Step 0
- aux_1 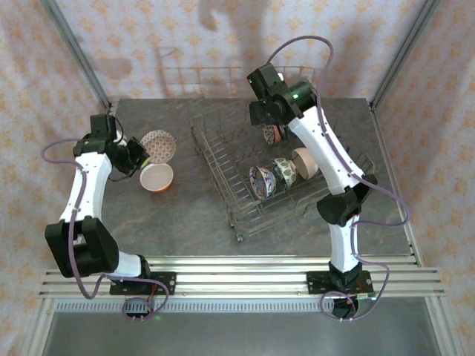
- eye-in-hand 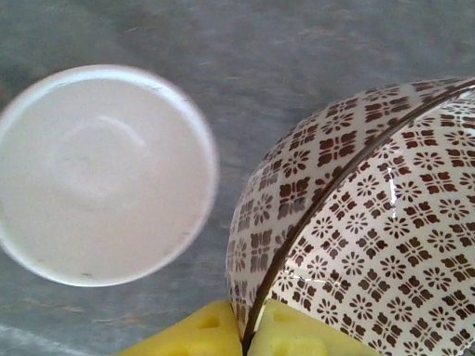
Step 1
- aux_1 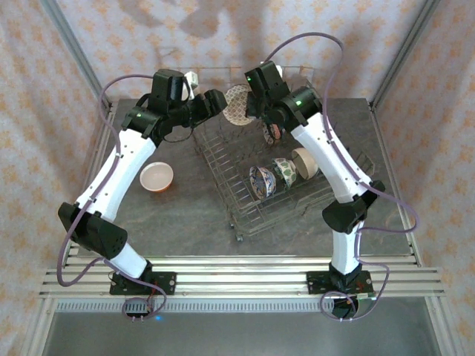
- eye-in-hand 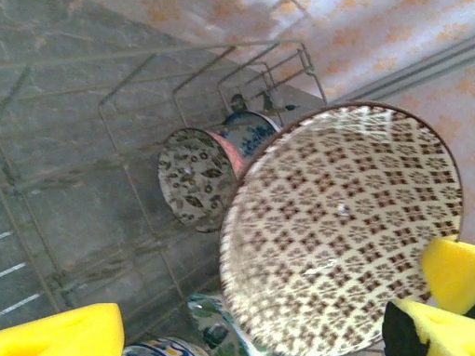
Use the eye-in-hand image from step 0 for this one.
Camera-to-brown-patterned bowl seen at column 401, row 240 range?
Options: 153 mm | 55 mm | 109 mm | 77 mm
153 mm
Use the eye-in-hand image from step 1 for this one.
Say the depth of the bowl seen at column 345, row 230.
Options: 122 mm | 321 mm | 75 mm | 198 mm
198 mm
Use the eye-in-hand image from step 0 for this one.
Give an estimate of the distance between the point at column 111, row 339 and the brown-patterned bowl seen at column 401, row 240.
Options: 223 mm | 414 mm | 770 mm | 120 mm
223 mm
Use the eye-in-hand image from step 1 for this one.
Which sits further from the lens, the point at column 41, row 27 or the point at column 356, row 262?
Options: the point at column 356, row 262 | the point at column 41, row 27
the point at column 41, row 27
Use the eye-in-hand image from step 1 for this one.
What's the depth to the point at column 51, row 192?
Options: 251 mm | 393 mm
393 mm
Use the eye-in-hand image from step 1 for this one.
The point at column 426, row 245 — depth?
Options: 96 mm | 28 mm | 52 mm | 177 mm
177 mm
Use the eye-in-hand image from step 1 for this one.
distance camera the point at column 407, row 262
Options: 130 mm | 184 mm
184 mm
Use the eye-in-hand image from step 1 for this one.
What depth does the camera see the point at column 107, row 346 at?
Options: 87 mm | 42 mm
87 mm
